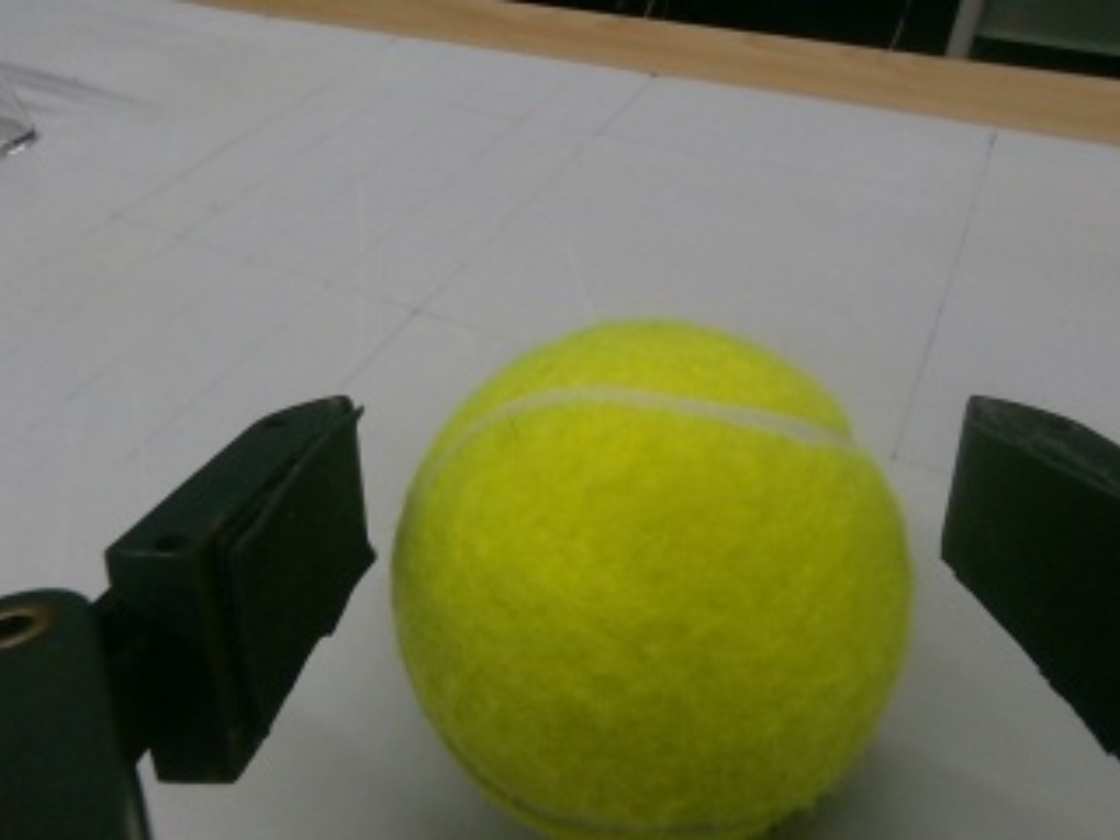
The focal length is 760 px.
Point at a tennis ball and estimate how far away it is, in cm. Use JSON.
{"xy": [652, 565], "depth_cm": 7.2}
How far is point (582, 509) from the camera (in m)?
0.074
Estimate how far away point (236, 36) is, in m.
0.339
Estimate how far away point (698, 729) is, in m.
0.071
